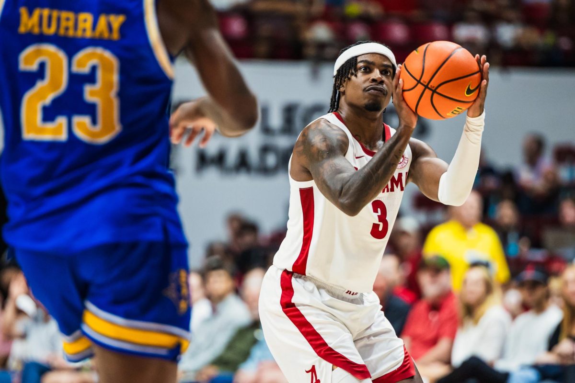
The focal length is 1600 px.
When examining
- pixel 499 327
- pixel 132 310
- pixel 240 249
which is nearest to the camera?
pixel 132 310

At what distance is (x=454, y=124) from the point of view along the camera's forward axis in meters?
26.2

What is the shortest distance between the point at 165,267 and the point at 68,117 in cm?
56

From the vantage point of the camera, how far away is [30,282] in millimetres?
5190

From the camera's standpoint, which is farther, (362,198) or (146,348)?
(362,198)

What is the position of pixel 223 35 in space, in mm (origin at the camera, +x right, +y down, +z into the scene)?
(-1047, -2552, 26155)

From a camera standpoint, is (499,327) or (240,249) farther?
(240,249)

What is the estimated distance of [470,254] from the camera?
1758 cm

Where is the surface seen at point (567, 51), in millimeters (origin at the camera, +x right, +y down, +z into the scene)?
(4933, -2460, 28155)

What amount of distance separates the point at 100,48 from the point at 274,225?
21.8 meters

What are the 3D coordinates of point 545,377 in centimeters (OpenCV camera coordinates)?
(205, 149, 1275)

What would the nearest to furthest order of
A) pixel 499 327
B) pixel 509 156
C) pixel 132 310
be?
pixel 132 310 < pixel 499 327 < pixel 509 156

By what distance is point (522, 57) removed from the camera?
2816 centimetres

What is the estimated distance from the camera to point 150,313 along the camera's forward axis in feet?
16.2

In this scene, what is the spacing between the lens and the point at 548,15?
31039mm

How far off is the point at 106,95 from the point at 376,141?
3398 millimetres

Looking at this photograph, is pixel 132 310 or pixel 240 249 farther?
pixel 240 249

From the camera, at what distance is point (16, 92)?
5.00 m

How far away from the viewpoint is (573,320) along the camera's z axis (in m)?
13.3

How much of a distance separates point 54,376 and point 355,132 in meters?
7.44

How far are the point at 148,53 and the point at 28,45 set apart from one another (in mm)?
381

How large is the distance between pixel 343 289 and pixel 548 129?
67.6 feet

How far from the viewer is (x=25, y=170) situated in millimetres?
4981
